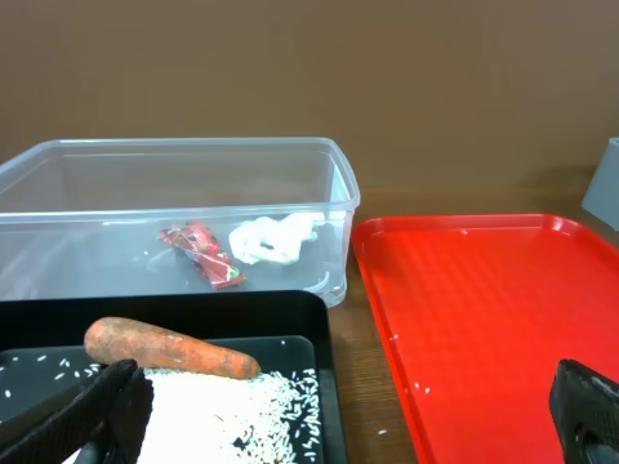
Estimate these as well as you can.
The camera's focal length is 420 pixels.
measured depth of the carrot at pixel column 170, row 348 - 31 cm
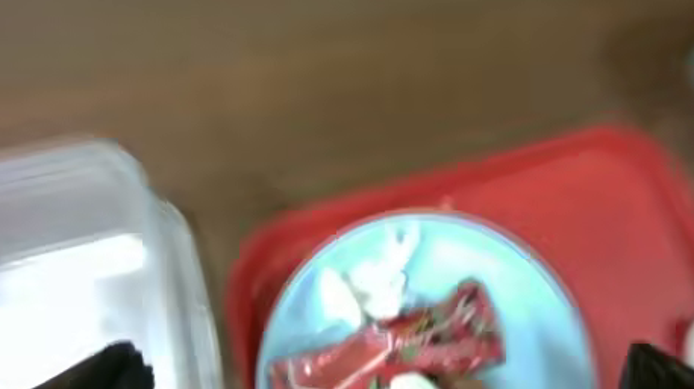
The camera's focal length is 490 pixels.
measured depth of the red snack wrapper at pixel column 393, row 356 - 27 cm
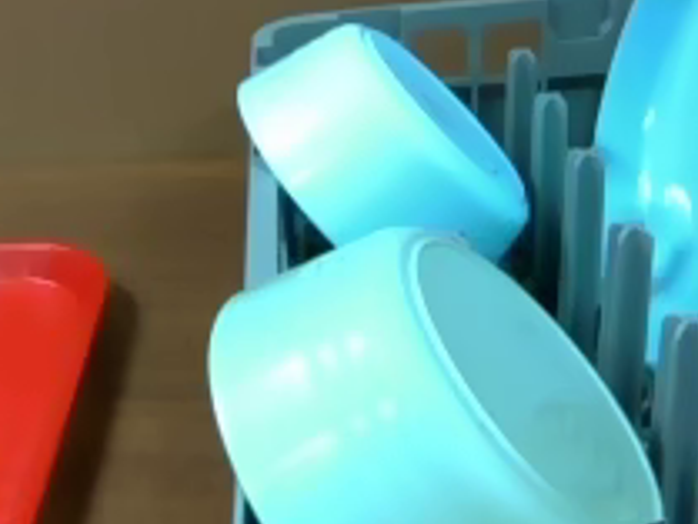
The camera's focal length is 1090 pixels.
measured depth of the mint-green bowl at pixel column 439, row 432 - 23 cm
